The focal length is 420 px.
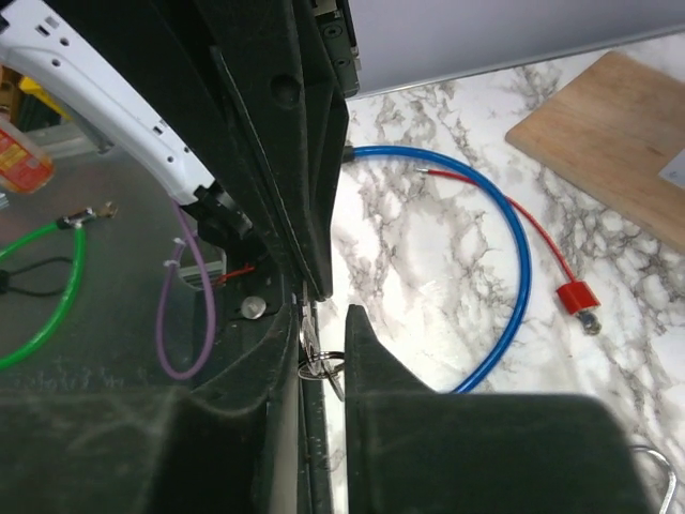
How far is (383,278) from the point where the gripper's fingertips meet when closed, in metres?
0.36

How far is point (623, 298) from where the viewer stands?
0.45m

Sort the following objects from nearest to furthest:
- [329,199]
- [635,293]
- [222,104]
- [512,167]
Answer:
1. [222,104]
2. [329,199]
3. [635,293]
4. [512,167]

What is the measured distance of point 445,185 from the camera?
0.55 m

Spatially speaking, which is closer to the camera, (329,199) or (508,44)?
(329,199)

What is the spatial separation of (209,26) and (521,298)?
0.43 metres

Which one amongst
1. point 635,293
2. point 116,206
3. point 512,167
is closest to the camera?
point 635,293

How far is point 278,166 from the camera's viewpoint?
12.7 cm

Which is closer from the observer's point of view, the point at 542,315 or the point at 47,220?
the point at 542,315

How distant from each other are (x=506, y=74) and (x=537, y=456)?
2.319ft

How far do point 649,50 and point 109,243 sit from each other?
0.83m

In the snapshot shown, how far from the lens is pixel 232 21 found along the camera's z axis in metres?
0.10

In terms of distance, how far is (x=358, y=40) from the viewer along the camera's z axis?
0.62 meters

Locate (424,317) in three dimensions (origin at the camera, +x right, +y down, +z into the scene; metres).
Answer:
(0.089, 0.065, 0.472)

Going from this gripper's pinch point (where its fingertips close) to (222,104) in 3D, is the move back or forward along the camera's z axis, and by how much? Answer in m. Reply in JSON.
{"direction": "back", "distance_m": 0.033}

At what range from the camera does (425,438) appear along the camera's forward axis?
31 mm

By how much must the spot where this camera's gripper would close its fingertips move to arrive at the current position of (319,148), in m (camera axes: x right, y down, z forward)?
(-0.003, -0.059, 0.000)

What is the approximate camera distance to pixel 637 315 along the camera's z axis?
43.5 centimetres

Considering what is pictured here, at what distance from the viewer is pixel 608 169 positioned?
0.51 m

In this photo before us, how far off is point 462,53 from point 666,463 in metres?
0.59

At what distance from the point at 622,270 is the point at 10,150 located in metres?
0.83

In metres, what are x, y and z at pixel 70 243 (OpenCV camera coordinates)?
(-0.398, -0.023, 0.602)

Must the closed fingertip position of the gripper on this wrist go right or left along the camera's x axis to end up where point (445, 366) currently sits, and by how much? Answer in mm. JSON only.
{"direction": "right", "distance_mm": 112}

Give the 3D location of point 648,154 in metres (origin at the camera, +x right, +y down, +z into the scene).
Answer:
(0.372, -0.128, 0.510)

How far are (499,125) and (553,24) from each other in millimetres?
209

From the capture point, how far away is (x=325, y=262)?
15.8 cm
